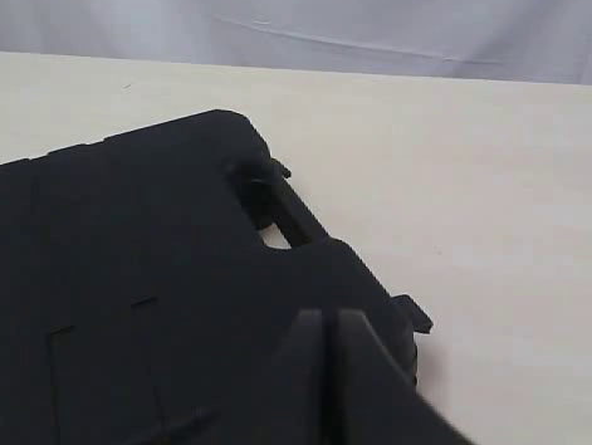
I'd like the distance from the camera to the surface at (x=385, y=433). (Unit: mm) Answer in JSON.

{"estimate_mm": 74}

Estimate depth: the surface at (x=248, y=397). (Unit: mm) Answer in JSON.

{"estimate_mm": 83}

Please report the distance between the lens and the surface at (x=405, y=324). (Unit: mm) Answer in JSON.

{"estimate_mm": 283}

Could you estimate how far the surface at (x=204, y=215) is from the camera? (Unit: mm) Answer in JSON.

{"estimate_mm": 360}

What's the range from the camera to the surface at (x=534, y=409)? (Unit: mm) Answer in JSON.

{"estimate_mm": 314}

